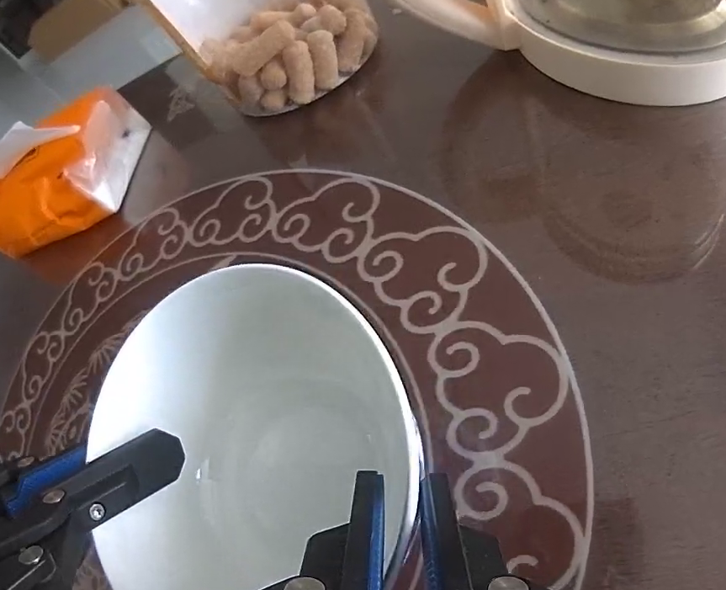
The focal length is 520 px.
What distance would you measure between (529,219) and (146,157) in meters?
0.272

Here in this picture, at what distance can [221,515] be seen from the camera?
165 mm

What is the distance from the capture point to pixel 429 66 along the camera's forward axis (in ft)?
0.884

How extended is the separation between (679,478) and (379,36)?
28.9cm

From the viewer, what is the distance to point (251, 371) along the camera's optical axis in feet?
0.556

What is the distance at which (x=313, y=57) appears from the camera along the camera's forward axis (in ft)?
0.879

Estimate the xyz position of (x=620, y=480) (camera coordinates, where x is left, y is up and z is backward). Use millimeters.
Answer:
(-85, -59, -148)

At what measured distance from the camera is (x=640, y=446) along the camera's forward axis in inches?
5.92

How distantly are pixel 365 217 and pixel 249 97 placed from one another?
0.379 feet

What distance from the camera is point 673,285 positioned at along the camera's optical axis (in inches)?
6.65

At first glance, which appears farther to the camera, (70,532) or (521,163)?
(521,163)

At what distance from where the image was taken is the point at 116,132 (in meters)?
0.322

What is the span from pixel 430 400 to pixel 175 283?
158 mm

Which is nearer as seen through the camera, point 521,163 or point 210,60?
point 521,163

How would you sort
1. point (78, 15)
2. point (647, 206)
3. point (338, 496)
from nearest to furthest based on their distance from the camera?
point (338, 496) < point (647, 206) < point (78, 15)

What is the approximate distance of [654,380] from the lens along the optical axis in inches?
6.21

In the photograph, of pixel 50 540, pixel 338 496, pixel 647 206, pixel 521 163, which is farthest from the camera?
pixel 521 163

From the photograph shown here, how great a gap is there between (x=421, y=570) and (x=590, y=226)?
0.145 m

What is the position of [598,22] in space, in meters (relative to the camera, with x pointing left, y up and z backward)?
(-0.104, 0.128, -0.197)

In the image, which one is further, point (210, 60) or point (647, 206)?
point (210, 60)

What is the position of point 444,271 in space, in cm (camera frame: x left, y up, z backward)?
(-3.3, 1.0, -20.9)

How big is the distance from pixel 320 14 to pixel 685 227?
208 millimetres

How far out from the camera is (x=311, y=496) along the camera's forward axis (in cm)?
16.0
